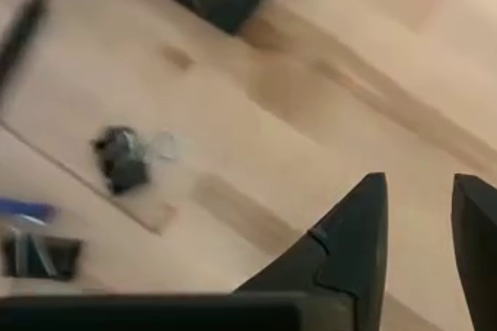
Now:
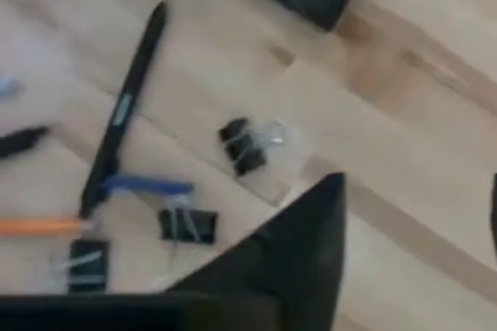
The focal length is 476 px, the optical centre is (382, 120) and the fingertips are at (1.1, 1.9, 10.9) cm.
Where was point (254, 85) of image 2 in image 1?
[142, 92]
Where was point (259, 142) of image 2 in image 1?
[142, 157]
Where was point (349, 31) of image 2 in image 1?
[256, 37]
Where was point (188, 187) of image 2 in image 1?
[47, 209]
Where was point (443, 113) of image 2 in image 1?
[360, 128]
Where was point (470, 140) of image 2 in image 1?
[388, 159]
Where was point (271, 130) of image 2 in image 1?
[159, 144]
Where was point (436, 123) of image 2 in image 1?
[351, 139]
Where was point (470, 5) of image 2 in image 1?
[391, 16]
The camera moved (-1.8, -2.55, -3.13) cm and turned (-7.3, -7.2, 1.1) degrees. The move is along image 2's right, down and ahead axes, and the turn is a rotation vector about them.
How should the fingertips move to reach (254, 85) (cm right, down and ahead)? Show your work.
Same point in image 1: (142, 92)
Lens distortion: small
Corrected for the turn = (142, 92) rotated by (7.3, 7.2, -1.1) degrees = (209, 37)
Disparity in y = 37 - 85 = -48 px
Pixels from centre = 37 - 120 = -83 px
Depth = (focal length * move down - pixels from centre * move ahead) / disparity = (476 * (-2.55) - (-83) * (-3.13)) / (-48) = (-1213.8 - 259.79) / (-48) = -1473.59 / (-48) = 30.7 cm
Right of the camera = (x - centre x) * depth / focal length = (254 - 382) * 30.7 / 476 = -8.3 cm
Down from the camera = (y - centre y) * depth / focal length = (85 - 120) * 30.7 / 476 = -2.3 cm
From the fingertips = (right, down, depth) - fingertips = (-8.3, -2.3, 30.7) - (1.1, 1.9, 10.9) = (-9.4, -4.2, 19.8) cm
Between the fingers? no
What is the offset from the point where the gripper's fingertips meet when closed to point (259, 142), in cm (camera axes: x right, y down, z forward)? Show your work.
Same point in image 1: (142, 157)
Lens distortion: small
Corrected for the turn = (142, 157) rotated by (7.3, 7.2, -1.1) degrees = (214, 100)
Disparity in x = 214 - 259 = -45 px
Pixels from centre = 214 - 382 = -168 px
Depth = (focal length * move right - pixels from centre * move ahead) / disparity = (476 * (-1.8) - (-168) * (-3.13)) / (-45) = (-856.8 - 525.84) / (-45) = -1382.64 / (-45) = 30.7 cm
Right of the camera = (x - centre x) * depth / focal length = (259 - 382) * 30.7 / 476 = -7.9 cm
Down from the camera = (y - centre y) * depth / focal length = (142 - 120) * 30.7 / 476 = 1.4 cm
From the fingertips = (right, down, depth) - fingertips = (-7.9, 1.4, 30.7) - (1.1, 1.9, 10.9) = (-9.0, -0.5, 19.8) cm
Between the fingers? no
